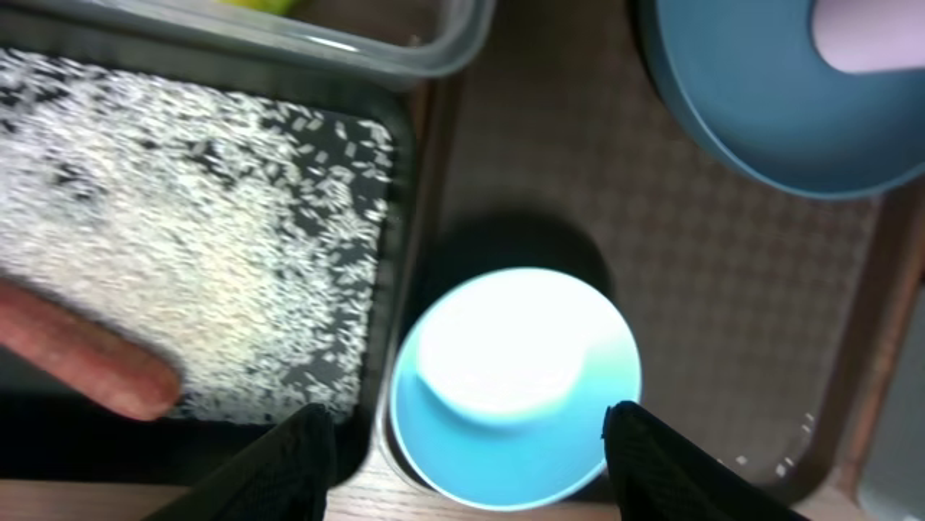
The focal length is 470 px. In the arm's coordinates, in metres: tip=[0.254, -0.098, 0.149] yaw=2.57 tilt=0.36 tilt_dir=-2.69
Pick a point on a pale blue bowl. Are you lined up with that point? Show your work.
Pale blue bowl: at (506, 468)
Spot straight below the gripper: (407, 286)
Gap right in the image ≈ 0.049 m
Gap up in the image ≈ -0.095 m
Image right, in the arm's axes = (cos(yaw), sin(yaw)) = (cos(2.57), sin(2.57)) = (-0.841, 0.541)
Image up, in the arm's axes = (-sin(yaw), cos(yaw)) = (-0.541, -0.841)
Move = gap right * image right + gap up * image up = 0.049 * (-0.841, 0.541) + (-0.095) * (-0.541, -0.841) = (0.010, 0.106) m
New position = tip + move = (0.254, -0.098) + (0.010, 0.106) = (0.264, 0.008) m
Length of the move = sqrt(0.010^2 + 0.106^2) = 0.106 m
Lined up (within 0.02 m)? 0.106 >= 0.02, so no
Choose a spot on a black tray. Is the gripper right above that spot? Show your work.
Black tray: at (68, 442)
Spot straight below the gripper: (407, 286)
Gap right in the image ≈ -0.160 m
Gap up in the image ≈ -0.071 m
Image right, in the arm's axes = (cos(yaw), sin(yaw)) = (cos(2.57), sin(2.57)) = (-0.841, 0.541)
Image up, in the arm's axes = (-sin(yaw), cos(yaw)) = (-0.541, -0.841)
Move = gap right * image right + gap up * image up = -0.160 * (-0.841, 0.541) + (-0.071) * (-0.541, -0.841) = (0.173, -0.027) m
New position = tip + move = (0.254, -0.098) + (0.173, -0.027) = (0.427, -0.125) m
Length of the move = sqrt(0.173^2 + (-0.027)^2) = 0.175 m
Lined up (within 0.02 m)? 0.175 >= 0.02, so no
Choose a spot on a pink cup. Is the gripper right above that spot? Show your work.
Pink cup: at (869, 31)
Spot straight below the gripper: (407, 286)
Gap right in the image ≈ 0.223 m
Gap up in the image ≈ 0.128 m
Image right, in the arm's axes = (cos(yaw), sin(yaw)) = (cos(2.57), sin(2.57)) = (-0.841, 0.541)
Image up, in the arm's axes = (-sin(yaw), cos(yaw)) = (-0.541, -0.841)
Move = gap right * image right + gap up * image up = 0.223 * (-0.841, 0.541) + 0.128 * (-0.541, -0.841) = (-0.257, 0.013) m
New position = tip + move = (0.254, -0.098) + (-0.257, 0.013) = (-0.003, -0.085) m
Length of the move = sqrt((-0.257)^2 + 0.013^2) = 0.257 m
Lined up (within 0.02 m)? 0.257 >= 0.02, so no
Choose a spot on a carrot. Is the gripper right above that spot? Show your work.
Carrot: at (78, 352)
Spot straight below the gripper: (407, 286)
Gap right in the image ≈ -0.146 m
Gap up in the image ≈ -0.024 m
Image right, in the arm's axes = (cos(yaw), sin(yaw)) = (cos(2.57), sin(2.57)) = (-0.841, 0.541)
Image up, in the arm's axes = (-sin(yaw), cos(yaw)) = (-0.541, -0.841)
Move = gap right * image right + gap up * image up = -0.146 * (-0.841, 0.541) + (-0.024) * (-0.541, -0.841) = (0.136, -0.059) m
New position = tip + move = (0.254, -0.098) + (0.136, -0.059) = (0.390, -0.157) m
Length of the move = sqrt(0.136^2 + (-0.059)^2) = 0.148 m
Lined up (within 0.02 m)? 0.148 >= 0.02, so no
